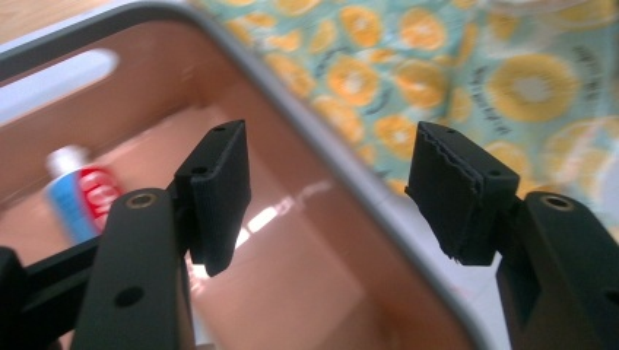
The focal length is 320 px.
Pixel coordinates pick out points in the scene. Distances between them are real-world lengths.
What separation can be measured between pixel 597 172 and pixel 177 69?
33.6 cm

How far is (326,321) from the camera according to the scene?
0.660 ft

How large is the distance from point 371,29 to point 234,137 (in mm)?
245

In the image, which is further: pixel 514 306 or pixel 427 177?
pixel 427 177

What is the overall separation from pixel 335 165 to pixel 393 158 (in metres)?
0.098

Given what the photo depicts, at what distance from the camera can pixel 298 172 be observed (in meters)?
0.192

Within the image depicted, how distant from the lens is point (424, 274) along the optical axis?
0.138 metres

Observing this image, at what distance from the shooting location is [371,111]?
0.256 meters

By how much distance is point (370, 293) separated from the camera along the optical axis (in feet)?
0.671

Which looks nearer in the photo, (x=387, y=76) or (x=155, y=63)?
(x=155, y=63)

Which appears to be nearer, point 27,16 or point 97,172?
point 97,172

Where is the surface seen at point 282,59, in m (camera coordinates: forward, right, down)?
(0.265, -0.023, -0.098)

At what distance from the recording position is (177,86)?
0.229 metres

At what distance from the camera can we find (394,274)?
161mm

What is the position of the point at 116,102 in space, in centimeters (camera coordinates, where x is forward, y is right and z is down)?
(20.9, -12.9, -4.8)

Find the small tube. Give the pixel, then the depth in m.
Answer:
(76, 190), 0.182 m

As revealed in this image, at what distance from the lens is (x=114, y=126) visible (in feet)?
0.726

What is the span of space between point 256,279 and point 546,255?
0.568 feet
